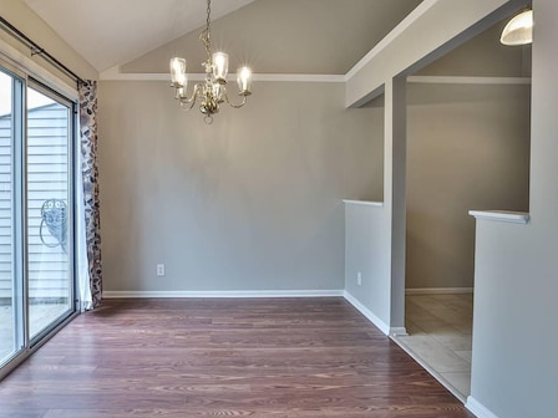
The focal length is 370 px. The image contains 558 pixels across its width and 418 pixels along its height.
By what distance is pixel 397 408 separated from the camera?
2183mm

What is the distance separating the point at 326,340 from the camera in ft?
10.1

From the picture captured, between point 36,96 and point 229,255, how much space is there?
243 centimetres

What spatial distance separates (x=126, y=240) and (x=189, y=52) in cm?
219

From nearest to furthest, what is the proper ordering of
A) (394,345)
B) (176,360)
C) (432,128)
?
(176,360), (394,345), (432,128)

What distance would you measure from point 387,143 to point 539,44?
1563mm

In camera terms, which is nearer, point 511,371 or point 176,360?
point 511,371

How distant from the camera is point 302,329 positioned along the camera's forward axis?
3.31 meters

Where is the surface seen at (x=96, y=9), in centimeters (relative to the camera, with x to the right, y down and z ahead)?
(-145, -159, 276)

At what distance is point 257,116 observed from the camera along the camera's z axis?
411cm

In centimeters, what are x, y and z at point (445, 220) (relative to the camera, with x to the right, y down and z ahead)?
(189, 13, 454)

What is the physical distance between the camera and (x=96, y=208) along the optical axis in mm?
3514

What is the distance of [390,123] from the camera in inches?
128

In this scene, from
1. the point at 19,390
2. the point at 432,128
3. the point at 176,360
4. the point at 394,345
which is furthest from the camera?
the point at 432,128

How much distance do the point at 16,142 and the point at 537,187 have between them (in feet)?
10.1

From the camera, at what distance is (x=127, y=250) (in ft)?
13.0

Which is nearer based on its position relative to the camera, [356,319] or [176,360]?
[176,360]

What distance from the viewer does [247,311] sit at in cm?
372

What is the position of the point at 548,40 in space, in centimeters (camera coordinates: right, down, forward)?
(114, -72, 172)

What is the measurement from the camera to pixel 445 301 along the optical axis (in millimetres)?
4267

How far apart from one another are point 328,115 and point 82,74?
2.62 metres

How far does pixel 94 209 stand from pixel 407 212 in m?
3.47

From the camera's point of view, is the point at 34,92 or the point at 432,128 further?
the point at 432,128
